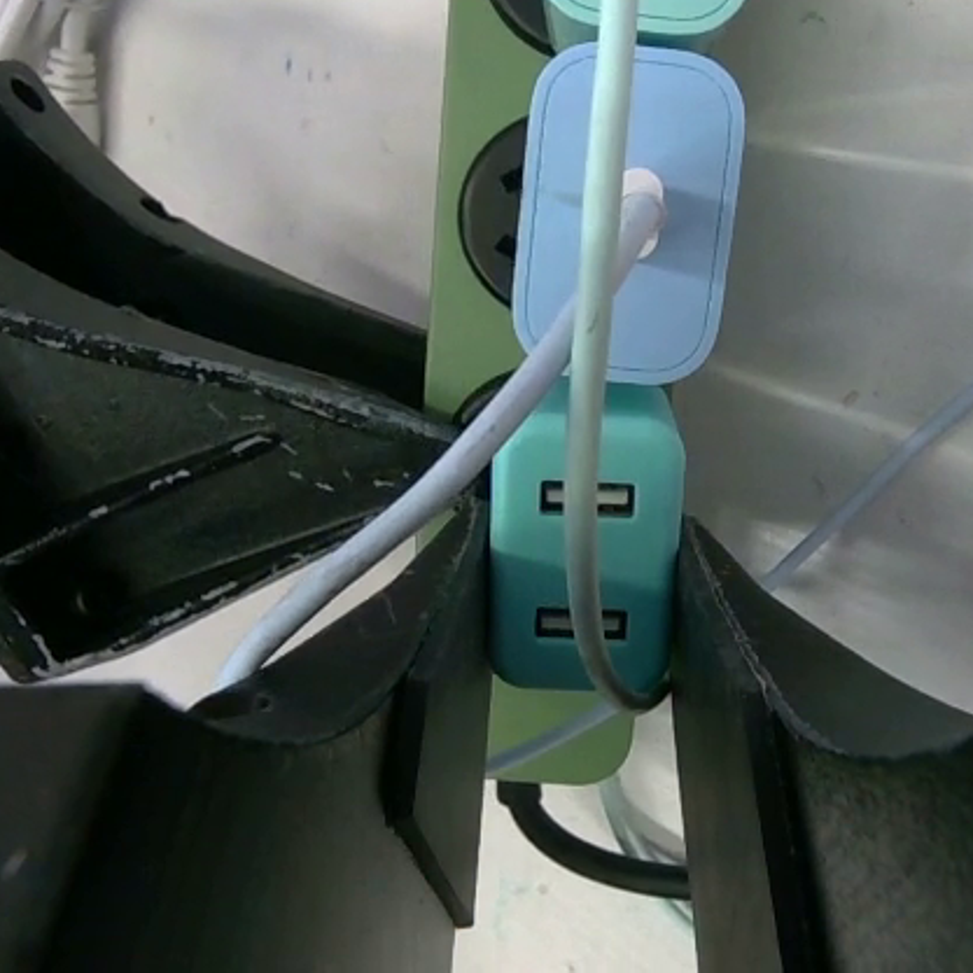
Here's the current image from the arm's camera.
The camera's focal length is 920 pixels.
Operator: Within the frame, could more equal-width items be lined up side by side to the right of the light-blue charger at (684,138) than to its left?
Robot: no
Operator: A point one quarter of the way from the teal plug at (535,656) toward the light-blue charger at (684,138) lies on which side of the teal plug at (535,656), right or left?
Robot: right
